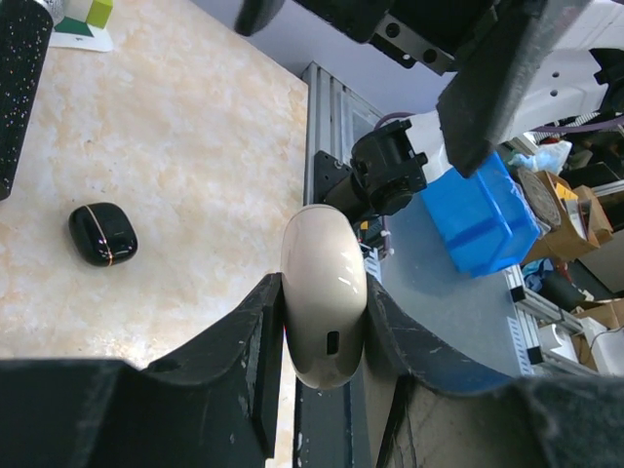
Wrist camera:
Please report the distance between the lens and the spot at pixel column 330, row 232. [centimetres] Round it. 12 cm.
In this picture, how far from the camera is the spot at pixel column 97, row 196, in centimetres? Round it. 37 cm.
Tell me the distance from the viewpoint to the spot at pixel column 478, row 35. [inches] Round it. 7 in.
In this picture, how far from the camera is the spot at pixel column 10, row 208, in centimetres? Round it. 32 cm.
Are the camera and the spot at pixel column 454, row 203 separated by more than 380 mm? Yep.
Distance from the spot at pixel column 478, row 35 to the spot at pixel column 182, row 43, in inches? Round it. 18 in.
